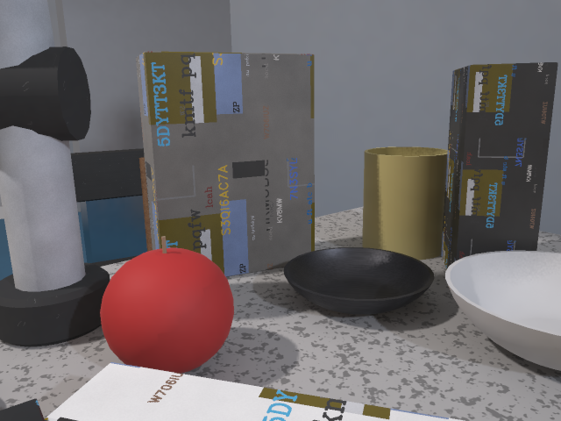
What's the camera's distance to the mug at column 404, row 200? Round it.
~47 centimeters
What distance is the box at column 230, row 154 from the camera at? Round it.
~42 centimeters
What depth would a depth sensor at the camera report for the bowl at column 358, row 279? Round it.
~42 centimeters
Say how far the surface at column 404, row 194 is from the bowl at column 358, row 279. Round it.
~10 centimeters
